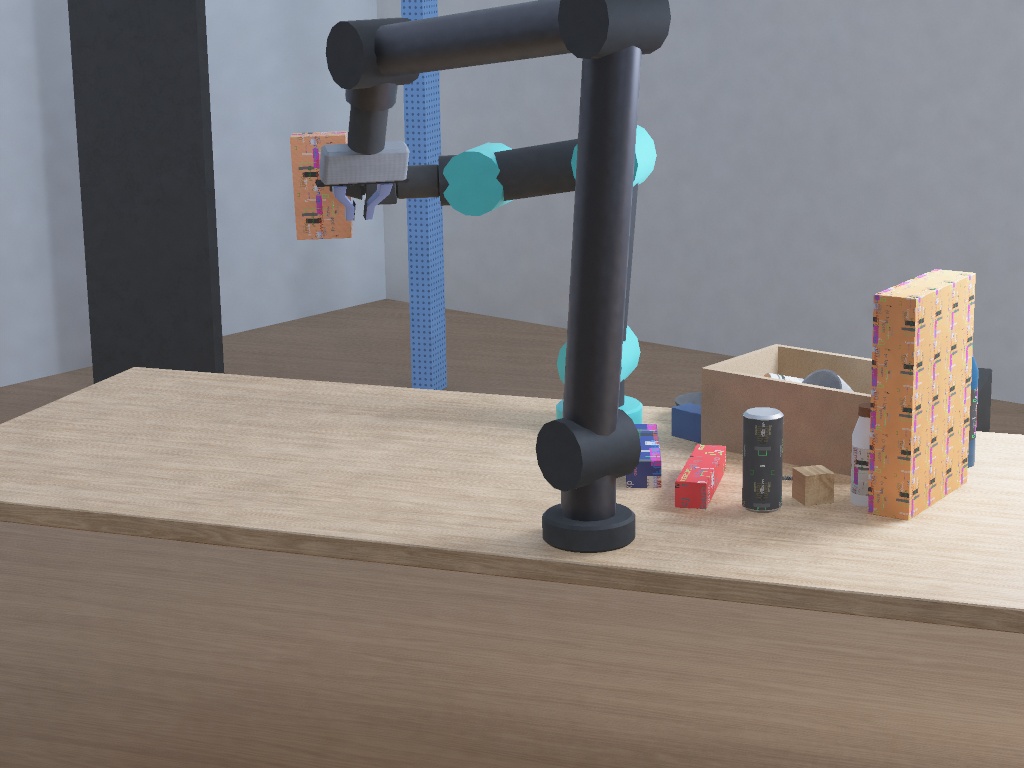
Estimate depth: the cube located at (x=813, y=485).
Answer:
8.8 ft.
Estimate depth: the can located at (x=762, y=460).
Answer:
8.7 ft.
Estimate depth: the spot at pixel (x=608, y=335).
Answer:
8.1 ft.
Estimate depth: the spot at pixel (x=527, y=41).
Answer:
8.0 ft.
Estimate depth: the box located at (x=920, y=392).
Answer:
8.5 ft.
Estimate depth: the spot at pixel (x=806, y=418).
Answer:
9.3 ft.
